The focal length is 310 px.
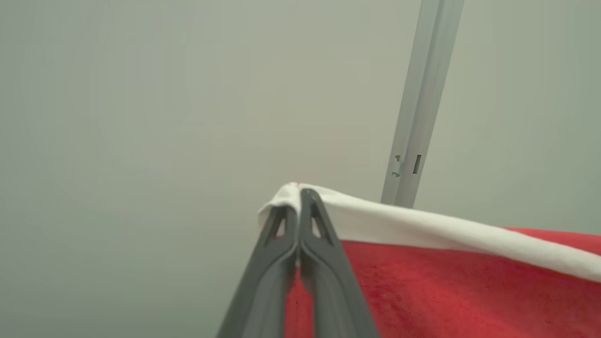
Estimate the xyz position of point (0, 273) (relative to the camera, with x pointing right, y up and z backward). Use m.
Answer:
(-0.435, -0.152, -0.414)

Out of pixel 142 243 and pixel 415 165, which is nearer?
pixel 142 243

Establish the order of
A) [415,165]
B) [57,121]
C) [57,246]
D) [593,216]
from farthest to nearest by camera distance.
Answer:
1. [593,216]
2. [415,165]
3. [57,246]
4. [57,121]

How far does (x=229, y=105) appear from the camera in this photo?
0.426 meters

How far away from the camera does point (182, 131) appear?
42.1 centimetres

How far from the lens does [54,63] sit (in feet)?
1.187

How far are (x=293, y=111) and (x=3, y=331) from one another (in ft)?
1.840

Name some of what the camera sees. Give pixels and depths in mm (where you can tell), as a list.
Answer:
- garment [486, 320]
- plain wall [70, 154]: 395 mm

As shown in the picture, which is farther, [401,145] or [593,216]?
[593,216]

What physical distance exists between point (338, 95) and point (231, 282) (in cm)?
34.4

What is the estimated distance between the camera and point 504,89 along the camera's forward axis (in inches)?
20.93

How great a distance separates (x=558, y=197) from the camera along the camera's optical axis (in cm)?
63.6

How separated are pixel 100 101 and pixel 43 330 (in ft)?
1.239

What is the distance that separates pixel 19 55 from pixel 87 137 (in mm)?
117

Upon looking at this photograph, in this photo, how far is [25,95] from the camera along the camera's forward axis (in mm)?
363

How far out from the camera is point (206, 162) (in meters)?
0.441

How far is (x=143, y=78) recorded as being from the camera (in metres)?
0.391

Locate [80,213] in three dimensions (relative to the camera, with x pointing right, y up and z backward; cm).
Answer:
(-30.9, -6.1, -41.8)
